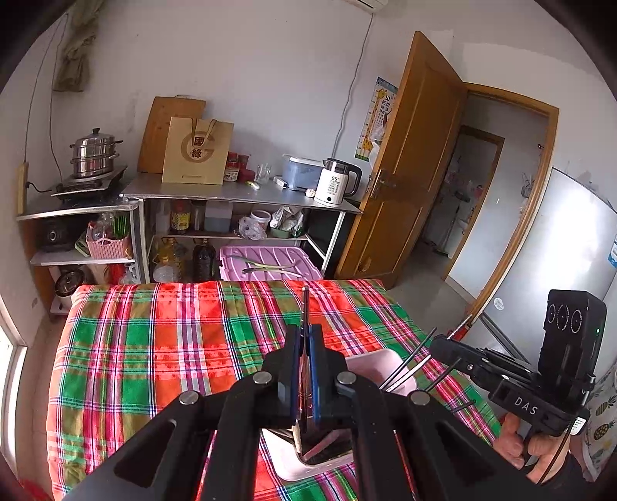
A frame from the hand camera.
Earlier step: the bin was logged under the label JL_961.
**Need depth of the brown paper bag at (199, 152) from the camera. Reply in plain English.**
Roughly 0.93 metres.

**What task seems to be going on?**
Grippers seem to be handling long, thin items in a pale bin.

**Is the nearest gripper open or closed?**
Its jaws look closed or nearly closed.

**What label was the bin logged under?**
JL_961

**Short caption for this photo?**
Grippers over a plaid-covered table

